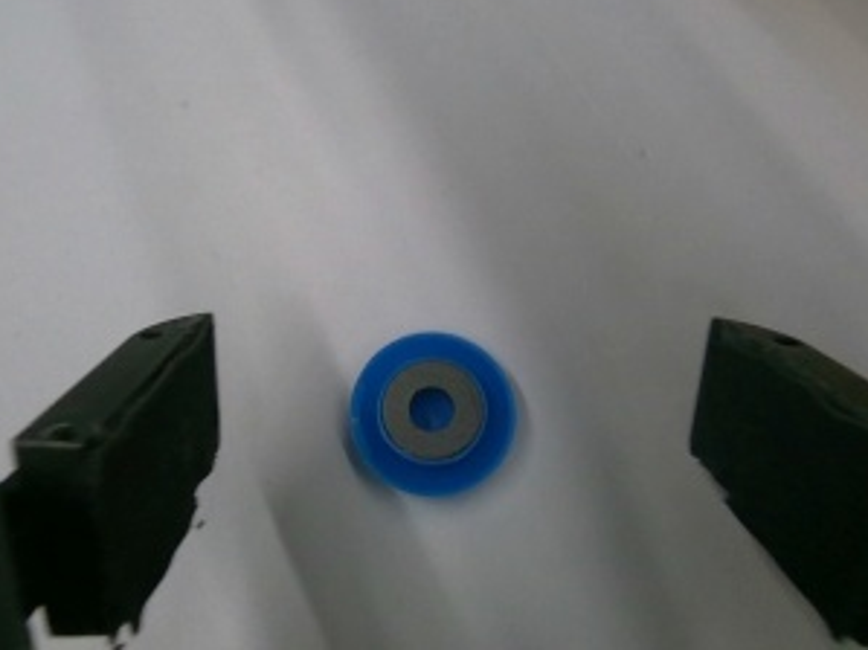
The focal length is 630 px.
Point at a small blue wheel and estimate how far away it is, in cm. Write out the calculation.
Pixel: (434, 410)
Edges: (352, 414), (515, 414)
Size in the image = 515 - 352 = 163 px
Real size ≈ 2.9 cm
Depth = focal length × real size / size in the image = 630 × 2.9 / 163 = 11.2 cm
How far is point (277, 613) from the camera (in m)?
0.11
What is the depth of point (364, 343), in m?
0.12
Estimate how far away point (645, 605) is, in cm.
10.5
